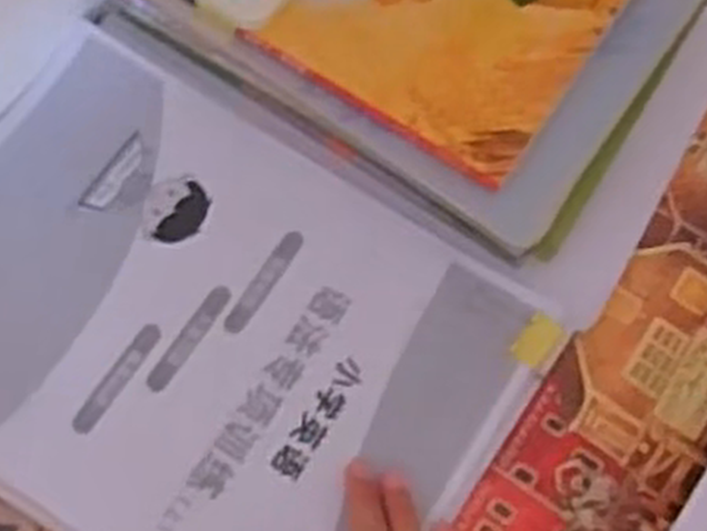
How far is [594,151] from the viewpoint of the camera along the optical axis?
1.835 feet

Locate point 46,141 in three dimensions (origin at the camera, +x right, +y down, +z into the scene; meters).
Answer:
(-0.157, -0.063, 0.577)

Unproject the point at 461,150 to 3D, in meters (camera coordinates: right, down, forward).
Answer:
(0.050, -0.054, 0.529)

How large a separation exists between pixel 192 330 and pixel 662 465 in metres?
0.233

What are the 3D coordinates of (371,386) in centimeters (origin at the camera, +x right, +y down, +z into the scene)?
(0.9, 5.7, 54.4)

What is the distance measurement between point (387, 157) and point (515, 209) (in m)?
0.065

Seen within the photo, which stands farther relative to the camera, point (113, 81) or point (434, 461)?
point (113, 81)

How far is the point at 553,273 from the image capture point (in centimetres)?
56.0

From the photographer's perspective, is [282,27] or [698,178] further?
[698,178]

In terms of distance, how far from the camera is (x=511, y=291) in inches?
21.76

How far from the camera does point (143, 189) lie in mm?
572

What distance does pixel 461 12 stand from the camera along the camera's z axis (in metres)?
0.552

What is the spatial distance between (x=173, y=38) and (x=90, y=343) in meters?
0.164

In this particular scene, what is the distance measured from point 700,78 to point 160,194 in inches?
11.60

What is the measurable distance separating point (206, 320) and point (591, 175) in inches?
8.05

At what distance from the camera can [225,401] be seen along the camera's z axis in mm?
541

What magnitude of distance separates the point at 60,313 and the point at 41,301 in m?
0.011

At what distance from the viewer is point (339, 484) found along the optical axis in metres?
0.527

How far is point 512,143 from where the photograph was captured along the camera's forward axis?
1.751 ft

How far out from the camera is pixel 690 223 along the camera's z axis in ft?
1.954
